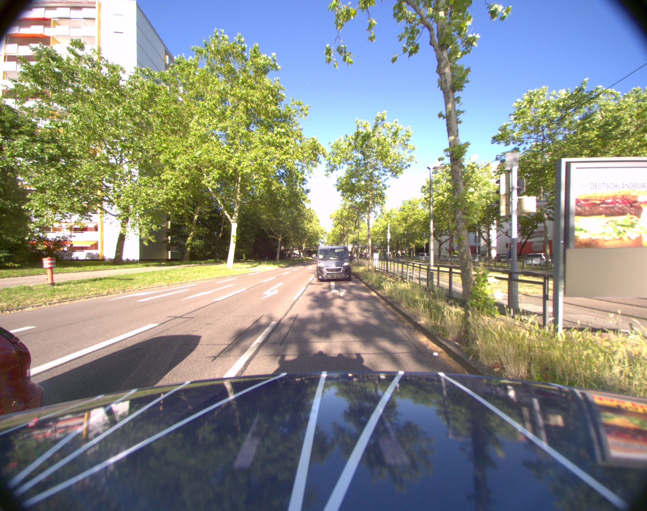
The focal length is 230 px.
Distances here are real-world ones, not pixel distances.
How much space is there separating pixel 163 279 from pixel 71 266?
9272mm

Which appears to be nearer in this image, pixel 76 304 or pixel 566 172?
pixel 566 172

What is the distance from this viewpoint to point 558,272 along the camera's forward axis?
3269 millimetres

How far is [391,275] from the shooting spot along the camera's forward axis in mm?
13033

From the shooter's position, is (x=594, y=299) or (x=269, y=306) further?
(x=269, y=306)

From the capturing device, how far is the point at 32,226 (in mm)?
14131

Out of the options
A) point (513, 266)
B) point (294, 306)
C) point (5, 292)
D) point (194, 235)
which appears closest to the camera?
point (513, 266)

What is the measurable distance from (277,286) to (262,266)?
18.3 meters

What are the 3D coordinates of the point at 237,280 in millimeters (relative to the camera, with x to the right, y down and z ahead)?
(-6487, 1641, 16783)

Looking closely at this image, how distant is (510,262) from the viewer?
5.64 meters

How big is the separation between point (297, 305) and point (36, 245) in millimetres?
21467

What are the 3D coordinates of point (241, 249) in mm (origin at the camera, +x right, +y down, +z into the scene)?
(-16561, -1609, 45300)

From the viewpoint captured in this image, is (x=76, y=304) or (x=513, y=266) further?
(x=76, y=304)

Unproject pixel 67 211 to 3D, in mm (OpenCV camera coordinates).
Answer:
(-15765, -2874, 13942)

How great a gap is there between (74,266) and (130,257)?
66.2 ft

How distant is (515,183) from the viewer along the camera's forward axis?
542 centimetres

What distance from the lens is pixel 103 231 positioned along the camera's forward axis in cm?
3443

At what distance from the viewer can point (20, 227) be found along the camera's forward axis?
15505mm

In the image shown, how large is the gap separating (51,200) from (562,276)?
22389 mm

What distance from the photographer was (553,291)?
339cm

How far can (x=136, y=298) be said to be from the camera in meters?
9.97

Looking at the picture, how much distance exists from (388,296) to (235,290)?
8183 mm

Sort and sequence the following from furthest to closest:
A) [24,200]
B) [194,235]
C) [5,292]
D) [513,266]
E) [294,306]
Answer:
[194,235]
[24,200]
[5,292]
[294,306]
[513,266]
